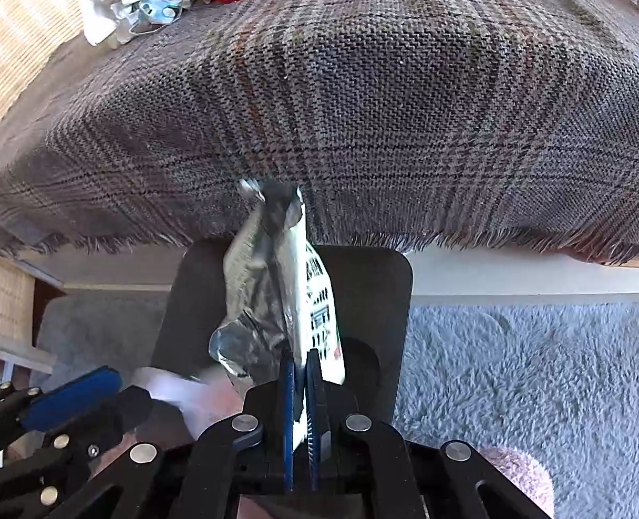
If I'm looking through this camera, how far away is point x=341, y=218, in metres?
0.219 m.
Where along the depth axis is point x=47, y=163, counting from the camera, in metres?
0.164 m.
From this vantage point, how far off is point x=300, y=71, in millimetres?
118 mm.
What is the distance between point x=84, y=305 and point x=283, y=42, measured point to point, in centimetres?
69.0 cm.
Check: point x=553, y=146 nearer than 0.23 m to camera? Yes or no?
Yes.
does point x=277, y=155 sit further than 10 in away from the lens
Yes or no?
No.
